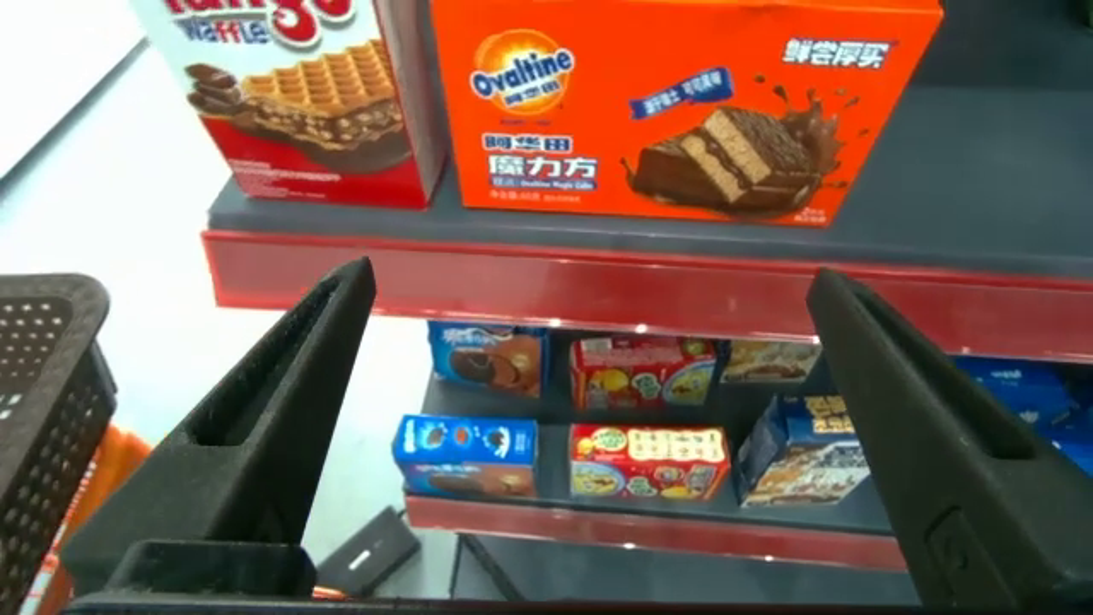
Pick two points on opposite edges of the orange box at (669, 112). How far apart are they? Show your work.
Physical size ≈ 16.5 cm
Edges: (450, 112), (888, 112)
Size in the image = 888 − 450 = 438 px
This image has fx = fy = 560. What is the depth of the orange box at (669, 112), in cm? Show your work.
Distance = focal length × physical size / size in the image = 560 × 16.5 / 438 = 21.1 cm
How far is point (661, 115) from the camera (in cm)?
21.8
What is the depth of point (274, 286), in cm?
26.7
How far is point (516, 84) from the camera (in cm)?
21.0
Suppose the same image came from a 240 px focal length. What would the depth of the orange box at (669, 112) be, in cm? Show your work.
Distance = focal length × physical size / size in the image = 240 × 16.5 / 438 = 9.0 cm
